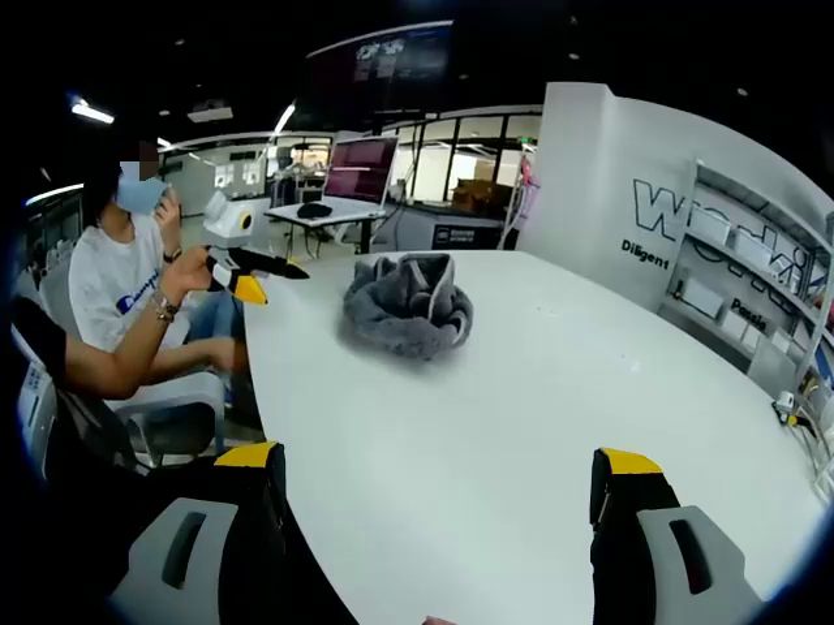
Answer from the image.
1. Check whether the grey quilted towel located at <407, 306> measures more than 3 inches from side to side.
Yes.
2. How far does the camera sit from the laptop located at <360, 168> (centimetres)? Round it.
77 centimetres.
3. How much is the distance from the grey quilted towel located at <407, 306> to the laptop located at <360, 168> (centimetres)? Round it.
63 centimetres.
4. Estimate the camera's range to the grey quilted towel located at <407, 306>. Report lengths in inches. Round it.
16 inches.
